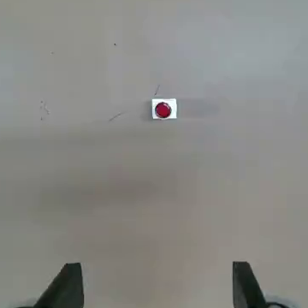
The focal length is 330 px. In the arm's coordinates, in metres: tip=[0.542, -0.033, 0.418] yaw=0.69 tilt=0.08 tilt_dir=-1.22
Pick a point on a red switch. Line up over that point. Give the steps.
Red switch: pixel (164, 109)
Where the gripper would land: (180, 140)
Gap right in the picture ≈ -0.020 m
Gap up in the picture ≈ 0.057 m
Picture right, in the arm's axes = (cos(yaw), sin(yaw)) = (cos(0.69), sin(0.69)) = (0.771, 0.637)
Picture up, in the arm's axes = (-sin(yaw), cos(yaw)) = (-0.637, 0.771)
Move = gap right × picture right + gap up × picture up = -0.020 × (0.771, 0.637) + 0.057 × (-0.637, 0.771) = (-0.052, 0.031) m
New position = tip + move = (0.542, -0.033) + (-0.052, 0.031) = (0.490, -0.002) m
Distance to move = √((-0.052)² + 0.031²) = 0.061 m
Lined up to begin with (within 0.02 m)? 0.061 ≥ 0.02, so no
